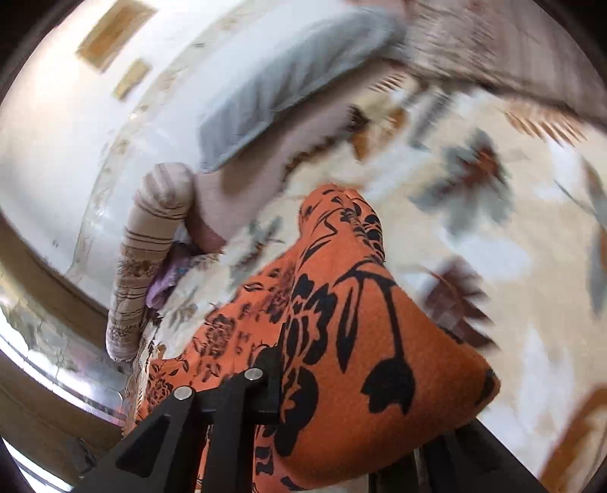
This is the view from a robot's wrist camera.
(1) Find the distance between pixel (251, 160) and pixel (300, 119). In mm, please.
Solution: approx. 147 mm
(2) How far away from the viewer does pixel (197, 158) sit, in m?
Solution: approx. 0.702 m
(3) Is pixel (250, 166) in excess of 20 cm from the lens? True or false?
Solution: true
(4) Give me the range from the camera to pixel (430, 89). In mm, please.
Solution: approx. 345 mm
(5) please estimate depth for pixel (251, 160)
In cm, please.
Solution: approx. 49.0 cm
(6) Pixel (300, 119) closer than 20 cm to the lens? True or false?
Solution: false
